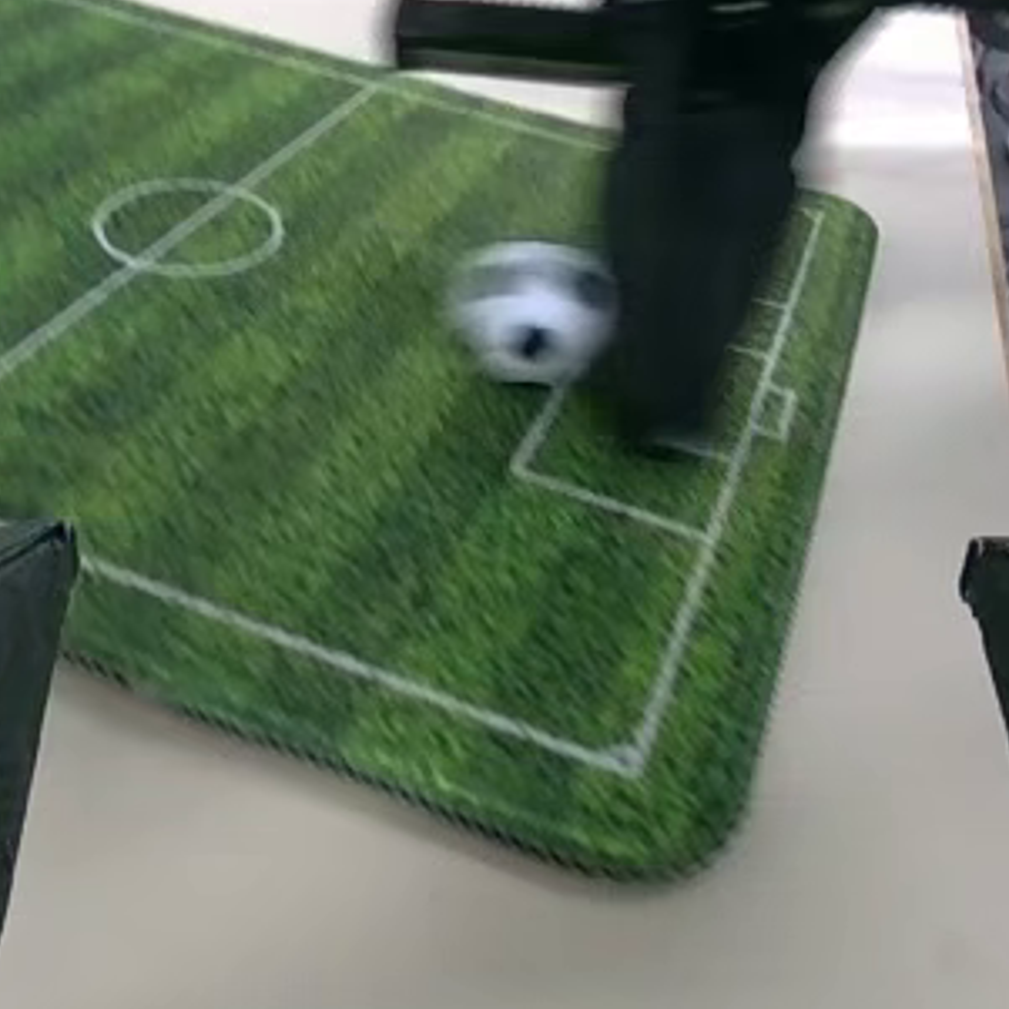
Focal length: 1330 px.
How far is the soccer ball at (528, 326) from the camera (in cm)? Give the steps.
Real size ≈ 2.6 cm
Endpoints: (522, 384), (537, 241)
Size in the image = sqrt((537 - 522)^2 + (384 - 241)^2) = 144 px
Distance from the camera = focal length * real size / size in the image = 1330 * 2.6 / 144 = 24.0 cm
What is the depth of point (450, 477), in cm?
20.5
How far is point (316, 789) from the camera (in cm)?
15.8
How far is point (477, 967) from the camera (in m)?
0.144
